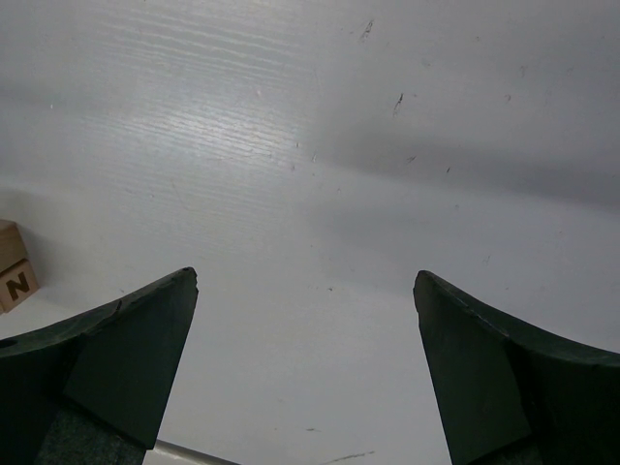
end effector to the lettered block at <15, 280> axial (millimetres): 70
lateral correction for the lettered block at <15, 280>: left
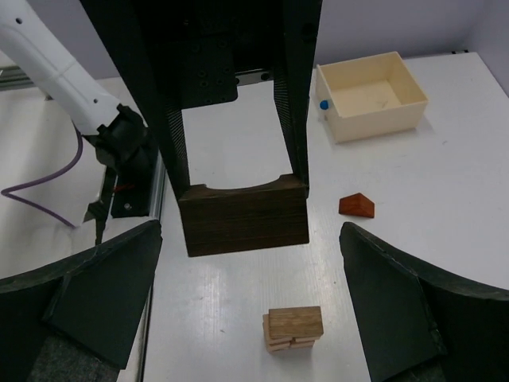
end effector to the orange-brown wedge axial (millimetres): 222
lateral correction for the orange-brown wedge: right
